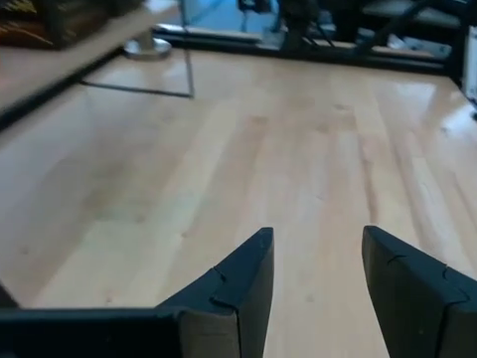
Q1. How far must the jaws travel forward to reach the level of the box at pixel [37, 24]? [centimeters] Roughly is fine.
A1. roughly 19 centimeters

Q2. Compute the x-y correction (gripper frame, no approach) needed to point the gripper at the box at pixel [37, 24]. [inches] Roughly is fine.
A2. 8 inches left, 3 inches up

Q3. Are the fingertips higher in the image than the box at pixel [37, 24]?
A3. no

